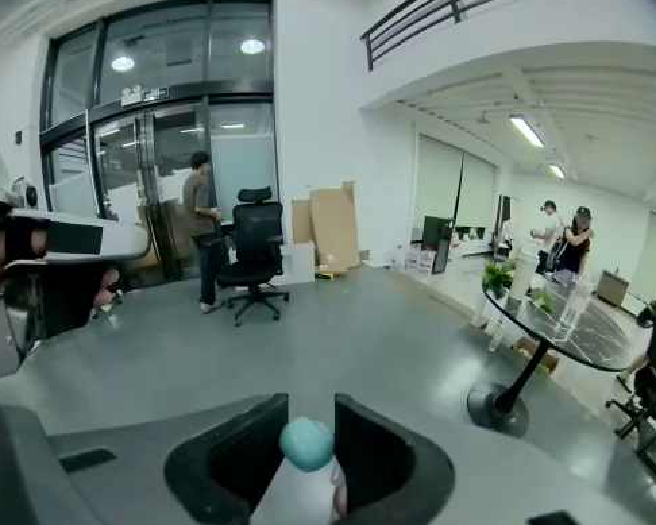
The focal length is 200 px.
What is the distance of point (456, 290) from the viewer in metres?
2.878

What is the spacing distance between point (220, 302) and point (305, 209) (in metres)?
1.629

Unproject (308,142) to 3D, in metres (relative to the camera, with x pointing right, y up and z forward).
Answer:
(-0.244, 1.604, 2.571)

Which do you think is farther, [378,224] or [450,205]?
[450,205]

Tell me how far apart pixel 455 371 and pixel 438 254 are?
8.730ft

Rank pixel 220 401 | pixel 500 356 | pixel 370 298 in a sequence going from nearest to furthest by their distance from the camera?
pixel 220 401
pixel 500 356
pixel 370 298

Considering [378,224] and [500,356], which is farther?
[378,224]

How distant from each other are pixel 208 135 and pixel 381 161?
8.131ft

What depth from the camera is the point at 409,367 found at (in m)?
1.255

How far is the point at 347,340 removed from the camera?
153.8 centimetres

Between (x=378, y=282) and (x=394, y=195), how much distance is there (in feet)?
5.192

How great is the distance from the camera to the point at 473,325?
1.720 m

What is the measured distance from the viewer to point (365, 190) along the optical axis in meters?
3.075

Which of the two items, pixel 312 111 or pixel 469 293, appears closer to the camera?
pixel 312 111

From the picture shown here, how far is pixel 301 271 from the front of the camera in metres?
2.544

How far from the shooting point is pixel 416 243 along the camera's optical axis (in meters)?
3.872

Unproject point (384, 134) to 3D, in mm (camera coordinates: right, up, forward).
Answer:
(867, 2002, 2942)

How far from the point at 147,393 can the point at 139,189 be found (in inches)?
103.50

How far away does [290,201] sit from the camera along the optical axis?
8.913 feet

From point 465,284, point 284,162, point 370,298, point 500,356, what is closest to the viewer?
point 500,356

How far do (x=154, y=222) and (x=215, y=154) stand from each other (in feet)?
4.094

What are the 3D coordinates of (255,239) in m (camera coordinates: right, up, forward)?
(-0.710, 0.238, 1.960)

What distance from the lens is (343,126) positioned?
104.90 inches
